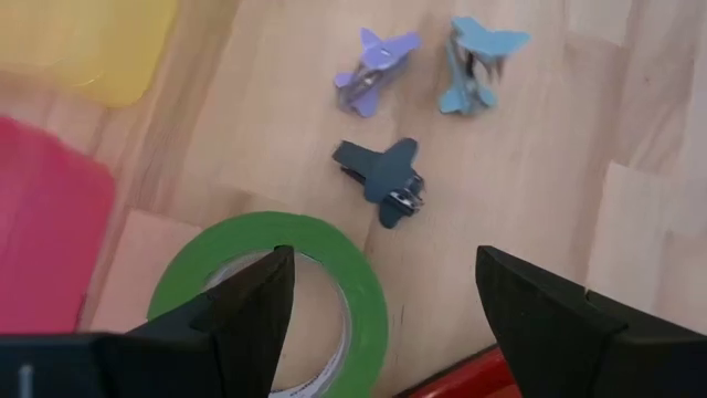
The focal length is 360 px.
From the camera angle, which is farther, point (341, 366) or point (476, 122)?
point (476, 122)

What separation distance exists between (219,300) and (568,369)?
6.9 centimetres

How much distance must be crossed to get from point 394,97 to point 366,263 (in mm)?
104

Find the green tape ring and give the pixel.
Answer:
(351, 262)

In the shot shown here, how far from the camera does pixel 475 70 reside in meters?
0.225

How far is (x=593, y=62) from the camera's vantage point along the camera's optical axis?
0.233 m

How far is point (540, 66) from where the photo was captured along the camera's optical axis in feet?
0.753

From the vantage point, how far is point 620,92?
0.233 meters

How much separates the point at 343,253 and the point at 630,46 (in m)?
0.236

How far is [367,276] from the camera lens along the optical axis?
0.601 ft

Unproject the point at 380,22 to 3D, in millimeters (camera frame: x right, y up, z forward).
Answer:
(15, 112, 223)

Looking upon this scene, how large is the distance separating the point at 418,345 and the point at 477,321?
3.8 centimetres

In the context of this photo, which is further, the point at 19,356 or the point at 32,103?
the point at 32,103

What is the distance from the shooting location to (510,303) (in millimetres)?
85

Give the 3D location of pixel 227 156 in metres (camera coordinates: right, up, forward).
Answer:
(-0.075, 0.027, 0.207)

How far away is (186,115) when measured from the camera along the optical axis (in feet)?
0.680

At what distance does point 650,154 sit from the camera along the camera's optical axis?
0.756 feet
